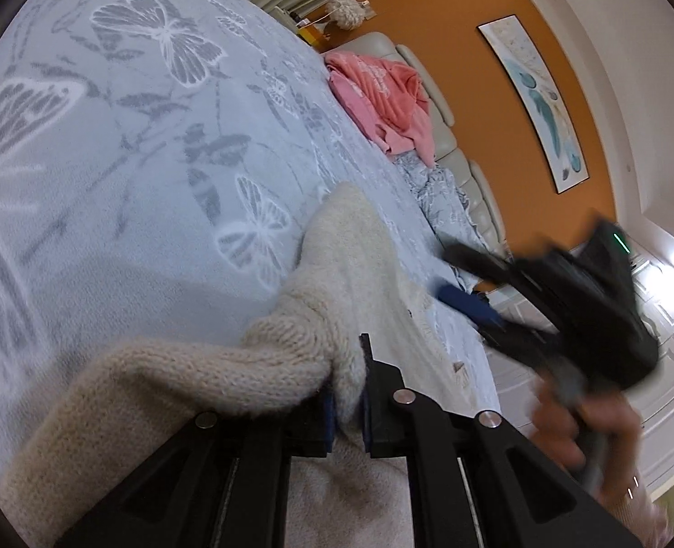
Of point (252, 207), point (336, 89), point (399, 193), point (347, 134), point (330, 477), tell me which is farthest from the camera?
point (399, 193)

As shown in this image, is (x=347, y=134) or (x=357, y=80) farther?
(x=357, y=80)

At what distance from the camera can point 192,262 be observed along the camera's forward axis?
0.305ft

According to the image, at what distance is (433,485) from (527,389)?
6.788 ft

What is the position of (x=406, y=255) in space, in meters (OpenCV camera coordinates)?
(0.114, -0.030, 0.447)

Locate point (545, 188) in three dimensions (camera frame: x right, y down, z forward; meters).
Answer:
(1.635, -0.668, 1.672)

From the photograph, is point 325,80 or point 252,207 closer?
point 252,207

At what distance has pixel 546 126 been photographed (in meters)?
1.434

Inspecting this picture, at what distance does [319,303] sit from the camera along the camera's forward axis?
10.1cm

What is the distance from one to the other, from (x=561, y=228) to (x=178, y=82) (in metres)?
2.617

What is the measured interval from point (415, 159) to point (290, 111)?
1.101 m

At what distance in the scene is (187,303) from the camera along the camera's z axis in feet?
0.277

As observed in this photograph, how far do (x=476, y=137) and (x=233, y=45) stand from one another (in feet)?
6.185

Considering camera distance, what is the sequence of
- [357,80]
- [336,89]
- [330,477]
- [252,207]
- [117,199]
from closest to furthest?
1. [117,199]
2. [330,477]
3. [252,207]
4. [336,89]
5. [357,80]

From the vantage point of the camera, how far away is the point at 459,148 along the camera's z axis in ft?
5.389

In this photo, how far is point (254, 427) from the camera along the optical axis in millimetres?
64

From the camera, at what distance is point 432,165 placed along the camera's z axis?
1275 millimetres

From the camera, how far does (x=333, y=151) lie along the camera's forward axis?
0.338m

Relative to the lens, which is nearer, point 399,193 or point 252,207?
point 252,207

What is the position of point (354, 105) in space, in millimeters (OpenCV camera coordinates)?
(46, -488, 702)

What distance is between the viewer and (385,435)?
0.067 meters
